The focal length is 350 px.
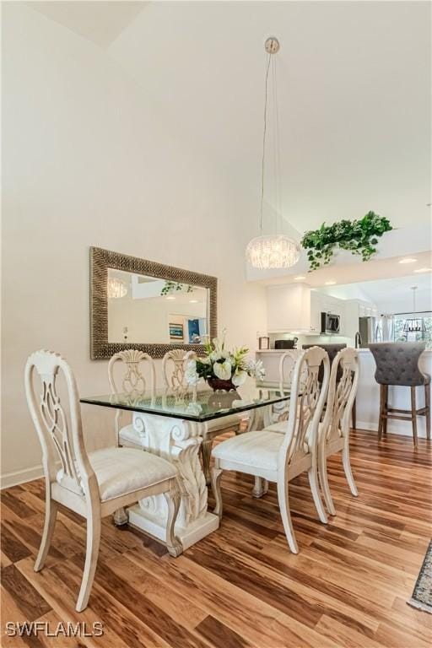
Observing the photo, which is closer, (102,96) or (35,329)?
(35,329)

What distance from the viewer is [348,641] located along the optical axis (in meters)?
1.23

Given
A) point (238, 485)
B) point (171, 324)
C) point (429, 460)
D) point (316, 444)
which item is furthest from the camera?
point (171, 324)

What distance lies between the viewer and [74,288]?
3.23 meters

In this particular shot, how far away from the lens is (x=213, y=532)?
6.36ft

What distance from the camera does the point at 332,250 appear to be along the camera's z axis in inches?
167

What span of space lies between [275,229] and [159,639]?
5.52 m

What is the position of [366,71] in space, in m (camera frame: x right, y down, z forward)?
(1.42, -2.37, 3.26)

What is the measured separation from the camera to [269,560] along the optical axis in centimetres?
168

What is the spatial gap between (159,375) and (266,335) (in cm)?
232

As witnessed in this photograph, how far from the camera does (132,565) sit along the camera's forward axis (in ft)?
5.41

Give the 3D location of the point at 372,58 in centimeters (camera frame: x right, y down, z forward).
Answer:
(142, -240, 314)

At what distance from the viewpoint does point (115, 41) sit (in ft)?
11.3

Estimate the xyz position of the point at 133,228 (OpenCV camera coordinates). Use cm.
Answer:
(-90, -105, 381)

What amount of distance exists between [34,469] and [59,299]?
1.45 m

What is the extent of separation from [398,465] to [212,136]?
4.29 m

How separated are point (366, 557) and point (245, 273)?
4.19m

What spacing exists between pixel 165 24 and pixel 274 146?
1828 millimetres

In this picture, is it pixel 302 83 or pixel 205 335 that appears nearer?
pixel 302 83

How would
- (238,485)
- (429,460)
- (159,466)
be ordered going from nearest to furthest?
(159,466) < (238,485) < (429,460)

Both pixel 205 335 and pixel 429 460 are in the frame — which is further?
pixel 205 335

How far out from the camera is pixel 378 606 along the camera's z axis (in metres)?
1.40

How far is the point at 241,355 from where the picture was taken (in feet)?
8.17
